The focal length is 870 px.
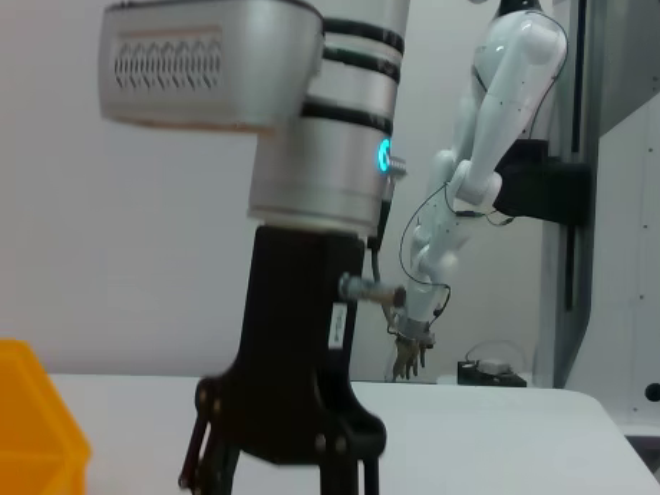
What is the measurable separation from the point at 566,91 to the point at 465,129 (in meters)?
0.26

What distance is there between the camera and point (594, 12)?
1922mm

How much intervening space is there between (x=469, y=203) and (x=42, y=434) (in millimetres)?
1518

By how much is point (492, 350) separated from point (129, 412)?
1701mm

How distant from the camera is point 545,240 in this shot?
7.082 feet

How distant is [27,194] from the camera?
78.7cm

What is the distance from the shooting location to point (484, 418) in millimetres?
688

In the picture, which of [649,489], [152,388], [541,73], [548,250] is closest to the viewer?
[649,489]

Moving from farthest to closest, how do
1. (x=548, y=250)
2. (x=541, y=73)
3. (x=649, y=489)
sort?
1. (x=548, y=250)
2. (x=541, y=73)
3. (x=649, y=489)

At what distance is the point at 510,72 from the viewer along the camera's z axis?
1.84m

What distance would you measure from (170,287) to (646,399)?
149.3cm

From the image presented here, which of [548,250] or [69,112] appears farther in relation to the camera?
[548,250]

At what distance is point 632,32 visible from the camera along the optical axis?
190.3 centimetres

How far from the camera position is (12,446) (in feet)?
1.52

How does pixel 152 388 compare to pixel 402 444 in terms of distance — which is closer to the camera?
pixel 402 444

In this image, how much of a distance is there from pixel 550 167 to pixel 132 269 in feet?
4.53

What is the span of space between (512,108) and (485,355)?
0.73 metres

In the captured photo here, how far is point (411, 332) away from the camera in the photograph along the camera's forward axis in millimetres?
2003

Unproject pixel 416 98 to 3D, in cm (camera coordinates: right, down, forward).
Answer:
(22.7, -39.3, 230.6)

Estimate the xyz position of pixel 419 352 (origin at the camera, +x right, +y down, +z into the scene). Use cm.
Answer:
(20.9, 24.5, 206.9)

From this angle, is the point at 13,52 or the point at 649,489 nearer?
the point at 649,489

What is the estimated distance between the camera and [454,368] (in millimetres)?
2323

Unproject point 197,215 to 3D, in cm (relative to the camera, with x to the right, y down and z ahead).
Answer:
(-12.1, -2.9, 79.1)
